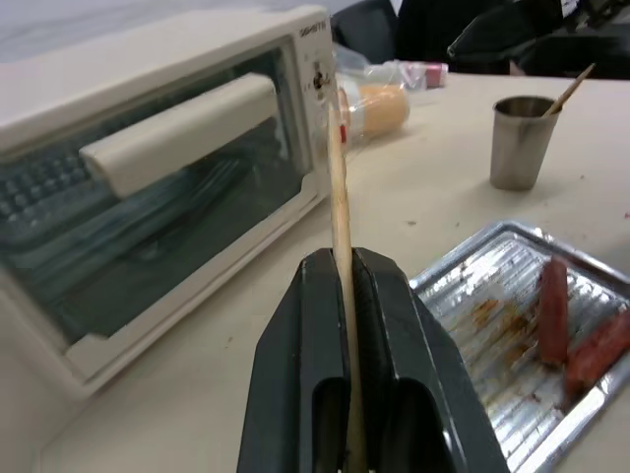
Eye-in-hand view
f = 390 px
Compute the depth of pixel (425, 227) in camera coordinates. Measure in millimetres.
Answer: The camera is 371 millimetres from pixel (425, 227).
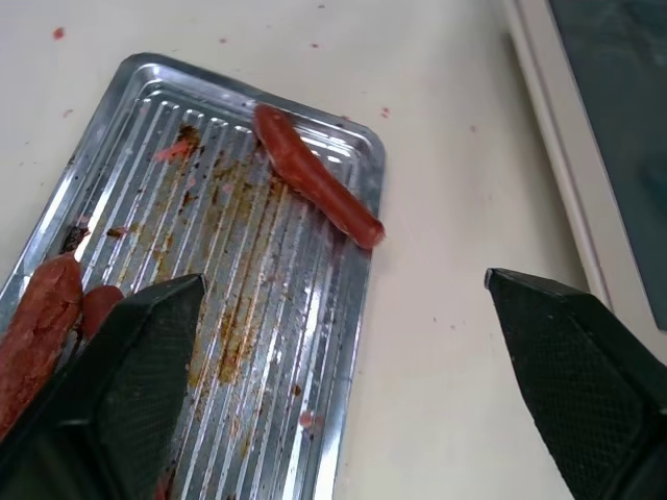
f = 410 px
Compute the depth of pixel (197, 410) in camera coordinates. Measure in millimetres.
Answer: The camera is 162 millimetres from pixel (197, 410).
